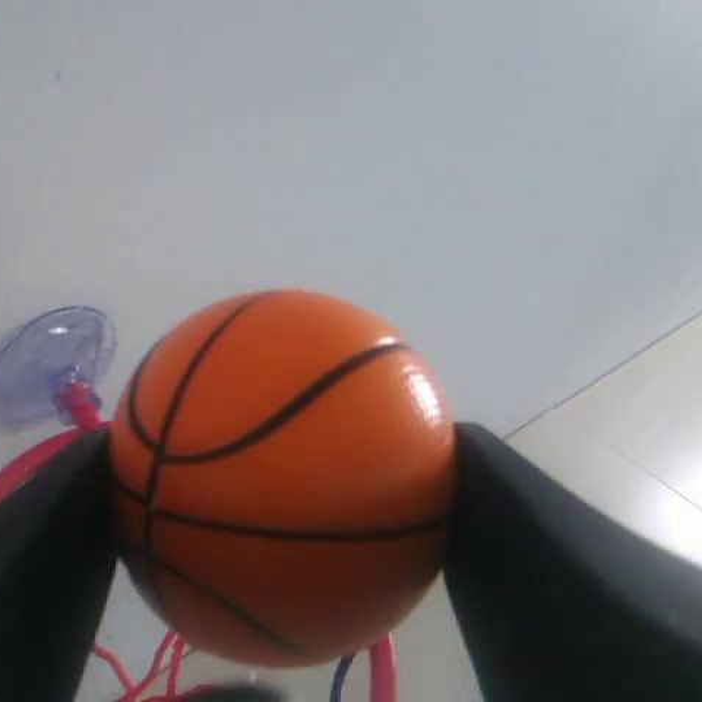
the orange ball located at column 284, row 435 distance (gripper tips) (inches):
1.1
